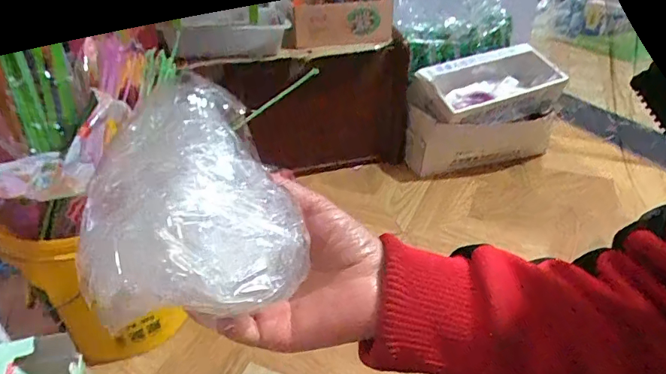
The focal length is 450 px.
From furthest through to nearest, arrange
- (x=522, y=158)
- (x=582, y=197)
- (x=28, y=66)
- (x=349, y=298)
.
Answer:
1. (x=522, y=158)
2. (x=582, y=197)
3. (x=28, y=66)
4. (x=349, y=298)

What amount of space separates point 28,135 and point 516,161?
1.080 metres

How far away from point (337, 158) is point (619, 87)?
0.955 meters

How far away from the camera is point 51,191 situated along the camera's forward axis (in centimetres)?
53.9

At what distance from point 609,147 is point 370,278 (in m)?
1.228

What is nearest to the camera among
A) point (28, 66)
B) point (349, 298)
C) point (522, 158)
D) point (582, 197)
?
point (349, 298)

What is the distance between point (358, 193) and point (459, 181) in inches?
10.13

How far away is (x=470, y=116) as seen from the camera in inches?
41.21

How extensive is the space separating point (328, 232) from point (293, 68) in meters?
0.675

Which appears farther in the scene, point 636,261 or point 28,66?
point 28,66

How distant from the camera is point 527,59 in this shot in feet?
3.907

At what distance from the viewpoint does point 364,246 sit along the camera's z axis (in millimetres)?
273

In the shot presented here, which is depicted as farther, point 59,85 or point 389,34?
point 389,34

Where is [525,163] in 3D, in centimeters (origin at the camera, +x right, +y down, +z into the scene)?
(51.2, -6.3, 119.0)

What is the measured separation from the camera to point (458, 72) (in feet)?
3.756

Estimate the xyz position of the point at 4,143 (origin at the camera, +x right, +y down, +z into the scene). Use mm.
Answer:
(-499, -67, 682)

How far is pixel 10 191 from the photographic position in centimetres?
52.4

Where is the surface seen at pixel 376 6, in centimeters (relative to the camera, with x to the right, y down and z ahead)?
(9.6, -40.0, 99.1)

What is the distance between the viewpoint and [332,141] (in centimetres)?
111.9

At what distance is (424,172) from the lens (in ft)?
3.670

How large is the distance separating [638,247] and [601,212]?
82.4 cm

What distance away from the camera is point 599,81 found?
157.4cm

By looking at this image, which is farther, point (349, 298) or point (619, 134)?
point (619, 134)
